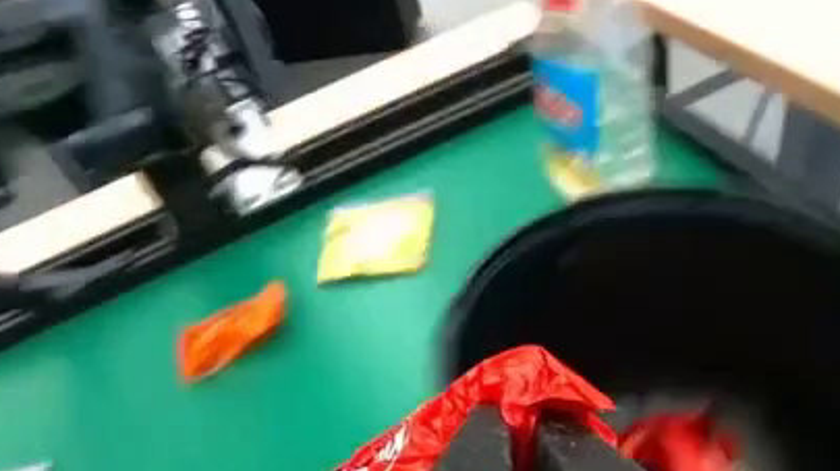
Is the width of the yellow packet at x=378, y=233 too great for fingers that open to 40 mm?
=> Yep
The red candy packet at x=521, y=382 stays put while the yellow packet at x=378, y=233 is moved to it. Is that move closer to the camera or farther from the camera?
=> closer
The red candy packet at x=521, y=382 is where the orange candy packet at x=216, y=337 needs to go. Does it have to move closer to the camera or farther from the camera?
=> closer
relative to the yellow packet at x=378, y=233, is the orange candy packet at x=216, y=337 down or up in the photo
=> down
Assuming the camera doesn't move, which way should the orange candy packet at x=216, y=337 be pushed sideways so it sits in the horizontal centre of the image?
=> right
